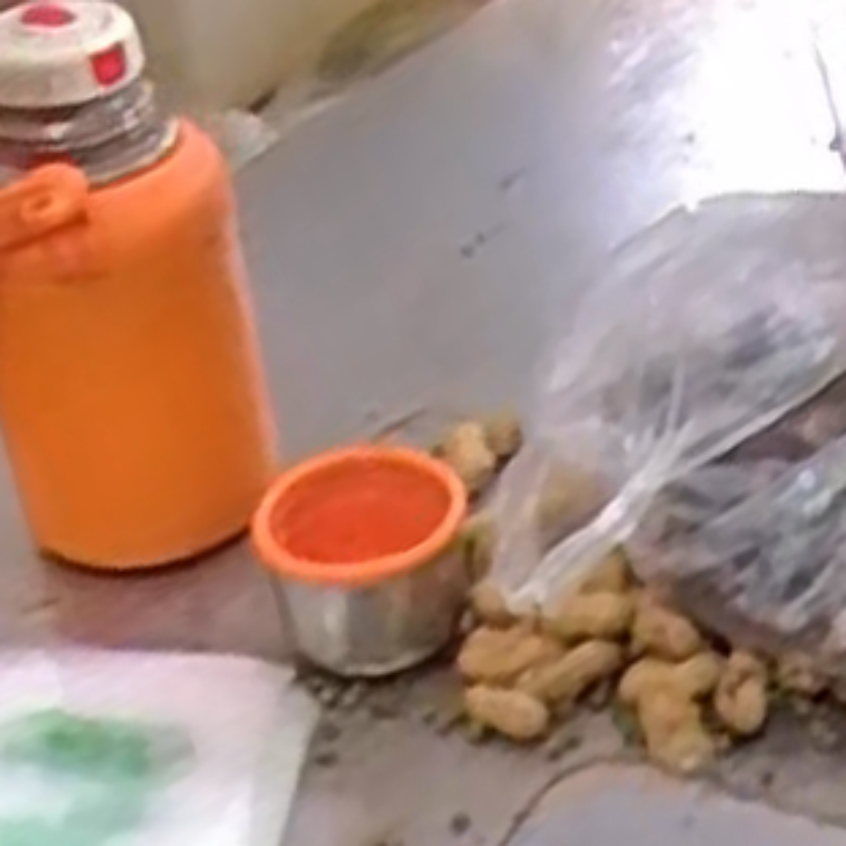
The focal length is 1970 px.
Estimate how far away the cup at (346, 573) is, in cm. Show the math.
Edge pixels: (358, 444), (358, 676)
Real size ~ 8.0 cm
Size in pixels = 676 - 444 = 232 px
Depth = focal length * real size / size in pixels = 1970 * 8.0 / 232 = 67.9 cm
